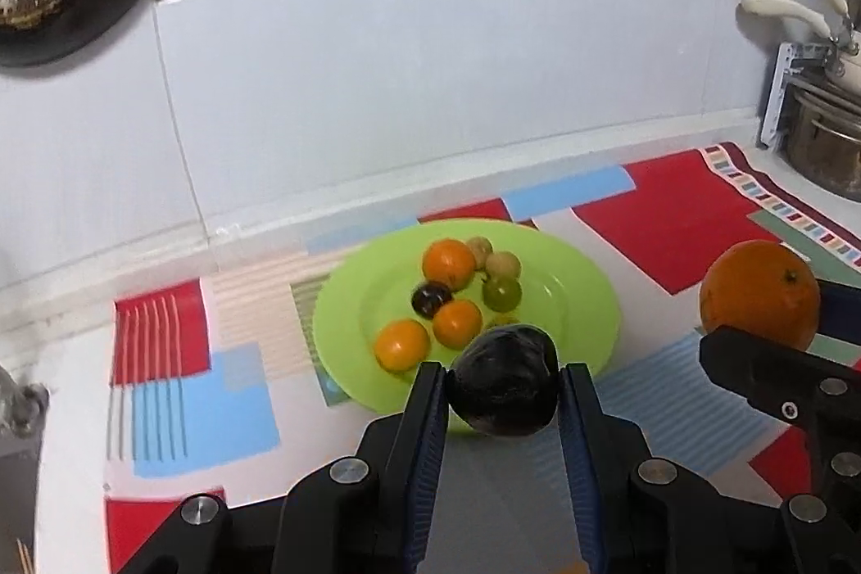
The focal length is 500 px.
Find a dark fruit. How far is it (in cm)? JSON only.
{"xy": [500, 386], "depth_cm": 10.9}
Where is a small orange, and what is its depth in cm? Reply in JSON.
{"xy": [455, 323], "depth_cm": 33.3}
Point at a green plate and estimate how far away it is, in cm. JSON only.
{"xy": [569, 298], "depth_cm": 38.2}
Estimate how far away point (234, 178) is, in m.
0.38
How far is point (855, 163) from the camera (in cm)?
53.5
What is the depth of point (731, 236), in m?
0.48
